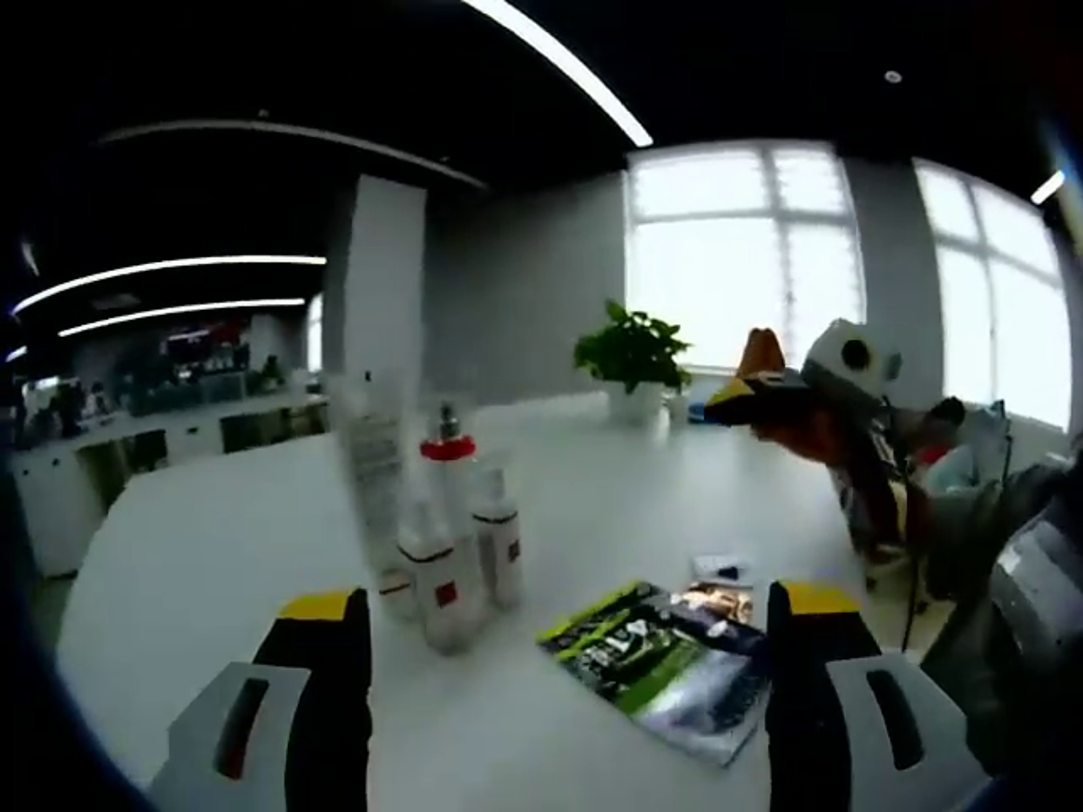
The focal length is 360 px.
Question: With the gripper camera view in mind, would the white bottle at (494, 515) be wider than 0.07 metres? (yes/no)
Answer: no

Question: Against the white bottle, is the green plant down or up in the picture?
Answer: up

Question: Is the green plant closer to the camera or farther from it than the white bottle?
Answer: farther

